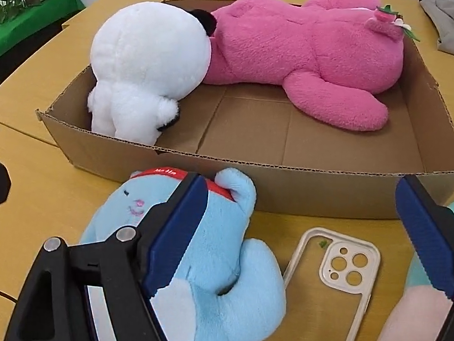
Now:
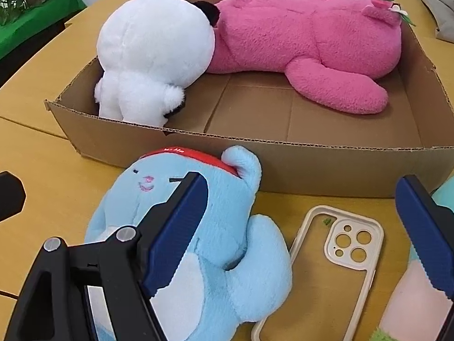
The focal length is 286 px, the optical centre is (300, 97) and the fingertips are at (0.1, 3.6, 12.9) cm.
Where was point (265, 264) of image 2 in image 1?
[258, 289]
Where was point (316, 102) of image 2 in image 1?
[315, 118]
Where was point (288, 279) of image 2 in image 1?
[282, 302]
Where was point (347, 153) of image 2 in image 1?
[345, 177]
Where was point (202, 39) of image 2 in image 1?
[198, 50]
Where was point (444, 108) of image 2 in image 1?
[446, 128]
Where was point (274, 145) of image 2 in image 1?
[270, 169]
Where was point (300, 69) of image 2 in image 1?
[298, 83]
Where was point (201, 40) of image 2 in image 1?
[196, 51]
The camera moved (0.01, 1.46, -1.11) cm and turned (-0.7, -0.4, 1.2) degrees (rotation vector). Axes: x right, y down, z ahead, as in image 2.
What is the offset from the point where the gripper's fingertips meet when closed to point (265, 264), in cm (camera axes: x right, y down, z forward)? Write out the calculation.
In image 1: (258, 289)
Lens distortion: too large to triangulate
Estimated depth ≈ 17.8 cm
Right of the camera ≈ -2.6 cm
Down from the camera ≈ 11.9 cm
Offset = (right, down, depth) − fingertips = (-2.6, 11.9, 17.8) − (0.1, 3.6, 12.9) = (-2.7, 8.3, 4.9) cm
Between the fingers? no
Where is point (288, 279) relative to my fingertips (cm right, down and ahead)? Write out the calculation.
In image 1: (282, 302)
Lens distortion: too large to triangulate
Estimated depth ≈ 17.8 cm
Right of the camera ≈ -0.9 cm
Down from the camera ≈ 13.2 cm
Offset = (right, down, depth) − fingertips = (-0.9, 13.2, 17.8) − (0.1, 3.6, 12.9) = (-1.0, 9.6, 4.9) cm
Between the fingers? no
